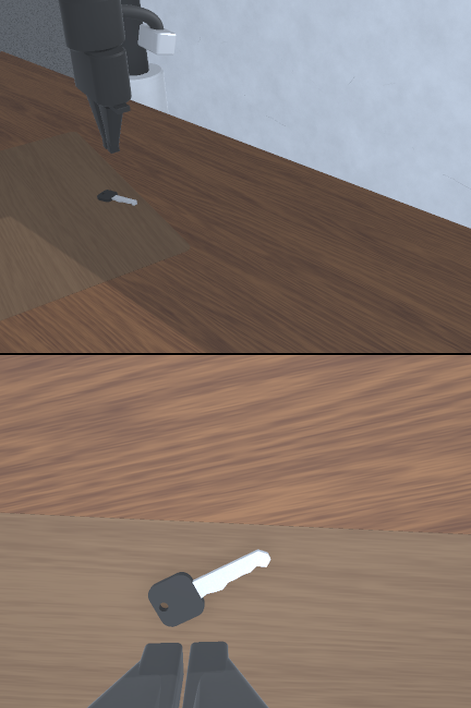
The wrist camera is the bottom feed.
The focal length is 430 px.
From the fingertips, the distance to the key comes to 6.2cm.
